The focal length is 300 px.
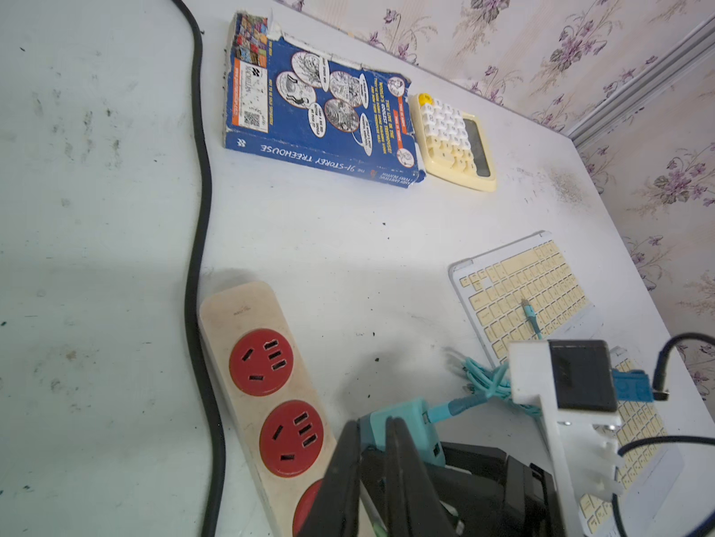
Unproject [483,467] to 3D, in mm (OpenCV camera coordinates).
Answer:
(78, 114, 180)

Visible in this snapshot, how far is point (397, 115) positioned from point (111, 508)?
0.37 m

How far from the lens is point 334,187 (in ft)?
0.99

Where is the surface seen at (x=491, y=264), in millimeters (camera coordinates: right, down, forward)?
(163, -5, 355)

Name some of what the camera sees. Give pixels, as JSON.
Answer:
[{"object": "teal cable", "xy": [486, 385]}]

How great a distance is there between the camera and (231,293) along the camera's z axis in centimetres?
19.5

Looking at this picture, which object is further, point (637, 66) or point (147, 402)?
point (637, 66)

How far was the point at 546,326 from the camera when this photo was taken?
0.35 meters

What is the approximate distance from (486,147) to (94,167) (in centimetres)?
42.8

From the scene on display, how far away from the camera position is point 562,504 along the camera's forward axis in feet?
0.46

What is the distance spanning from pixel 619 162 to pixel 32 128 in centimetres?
94.6

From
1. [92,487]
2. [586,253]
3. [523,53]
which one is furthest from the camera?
[523,53]

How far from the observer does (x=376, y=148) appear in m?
0.31

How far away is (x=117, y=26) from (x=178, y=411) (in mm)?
301

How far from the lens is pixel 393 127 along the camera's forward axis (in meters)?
0.33

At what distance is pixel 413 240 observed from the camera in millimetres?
319

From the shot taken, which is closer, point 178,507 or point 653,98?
point 178,507

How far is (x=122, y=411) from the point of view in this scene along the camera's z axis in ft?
0.57
